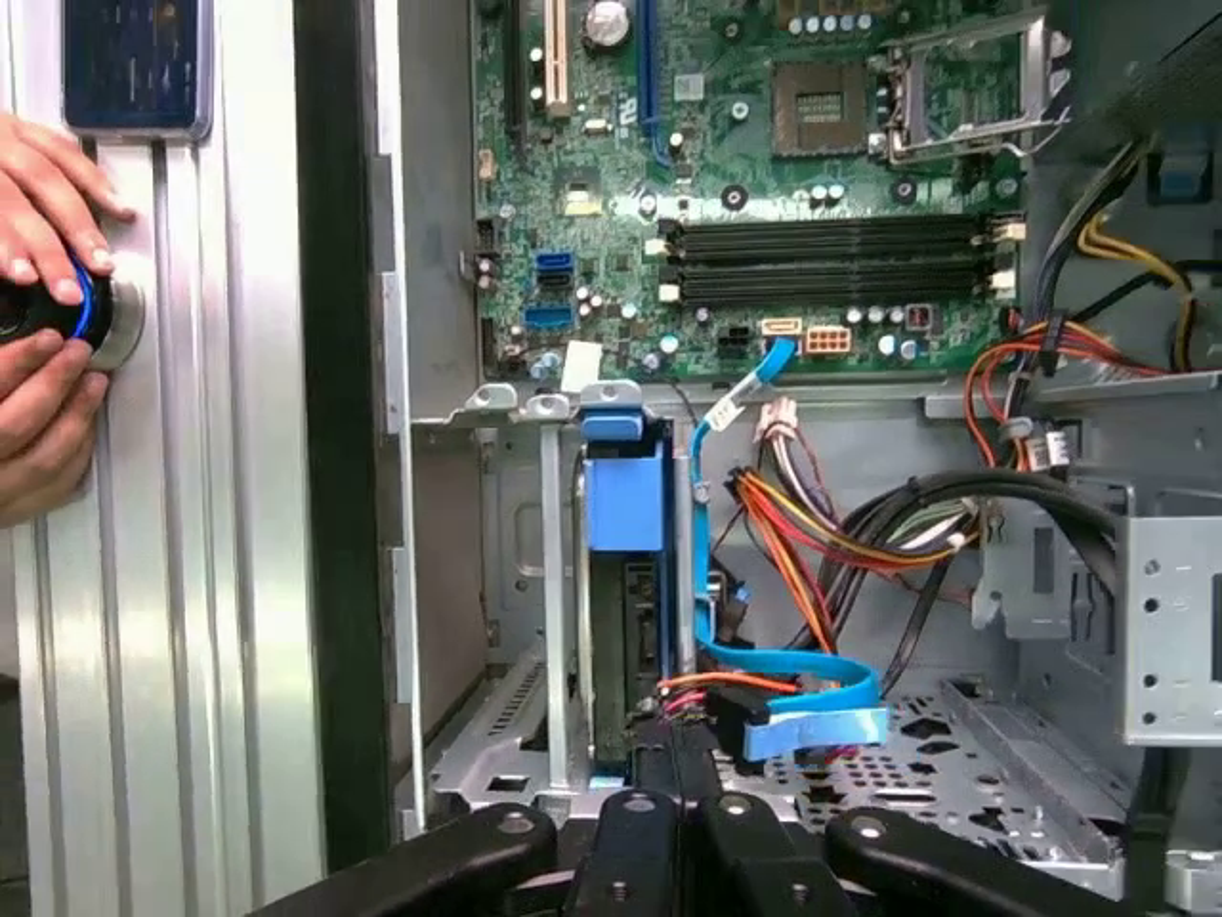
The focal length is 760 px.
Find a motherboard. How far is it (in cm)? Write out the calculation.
Location: (715, 176)
Edges: (476, 191), (1022, 191)
Span in the image = 1022 - 476 = 546 px
True span: about 24.6 cm
Distance = focal length * true span / span in the image = 760 * 24.6 / 546 = 34.2 cm
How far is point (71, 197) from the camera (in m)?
0.37
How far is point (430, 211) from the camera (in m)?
0.30
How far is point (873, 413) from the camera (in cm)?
35.1
